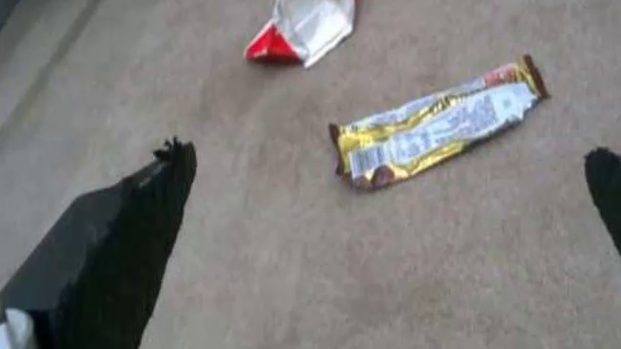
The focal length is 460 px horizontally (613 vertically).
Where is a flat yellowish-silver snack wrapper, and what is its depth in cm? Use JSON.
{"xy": [437, 124], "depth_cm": 43.9}
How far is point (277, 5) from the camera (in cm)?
53.7
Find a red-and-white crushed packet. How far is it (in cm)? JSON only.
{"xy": [304, 18], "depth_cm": 56.8}
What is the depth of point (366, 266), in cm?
38.6
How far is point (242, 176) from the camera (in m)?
0.49
